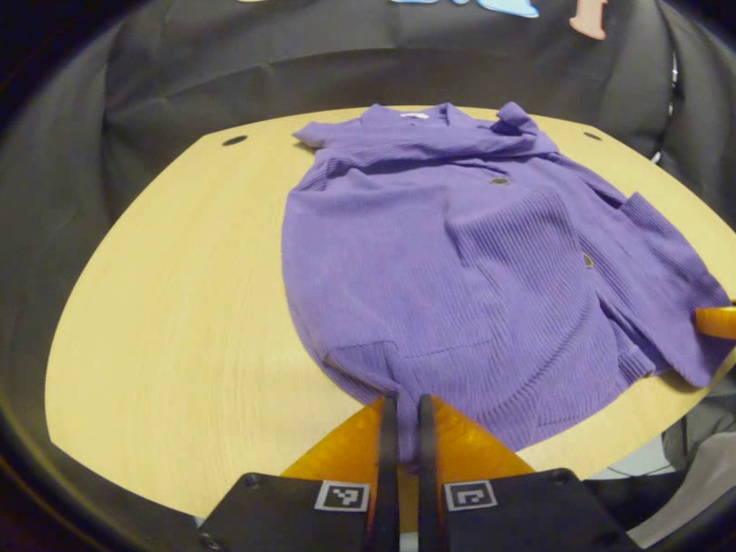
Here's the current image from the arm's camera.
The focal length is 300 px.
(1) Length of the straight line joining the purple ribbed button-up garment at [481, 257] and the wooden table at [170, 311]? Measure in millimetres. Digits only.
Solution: 263
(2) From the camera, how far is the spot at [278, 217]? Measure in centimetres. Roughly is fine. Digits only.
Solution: 29
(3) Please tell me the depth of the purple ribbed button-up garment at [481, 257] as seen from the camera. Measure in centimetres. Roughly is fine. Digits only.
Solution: 21
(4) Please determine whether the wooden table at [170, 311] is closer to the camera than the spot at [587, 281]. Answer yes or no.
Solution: No
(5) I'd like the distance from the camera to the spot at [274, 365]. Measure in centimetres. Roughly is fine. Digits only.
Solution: 17
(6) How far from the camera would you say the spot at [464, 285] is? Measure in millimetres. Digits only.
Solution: 198
